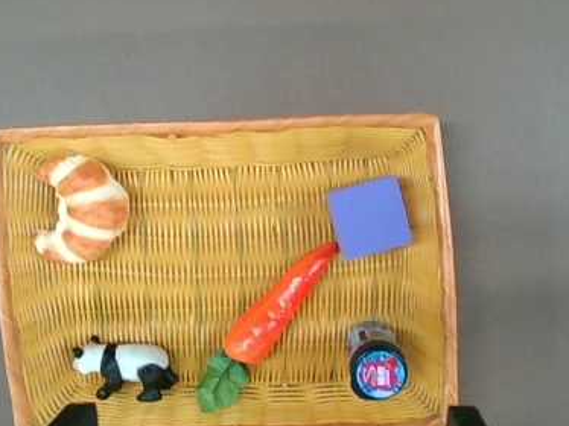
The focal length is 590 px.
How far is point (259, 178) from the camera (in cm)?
56.7
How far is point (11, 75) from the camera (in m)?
0.564
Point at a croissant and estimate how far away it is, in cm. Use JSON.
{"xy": [93, 200], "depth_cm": 52.0}
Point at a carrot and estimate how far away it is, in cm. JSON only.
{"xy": [259, 329], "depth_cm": 53.8}
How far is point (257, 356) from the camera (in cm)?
54.2
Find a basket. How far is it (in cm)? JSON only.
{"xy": [228, 195], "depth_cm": 56.8}
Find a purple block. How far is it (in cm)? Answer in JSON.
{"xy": [370, 219], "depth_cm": 50.7}
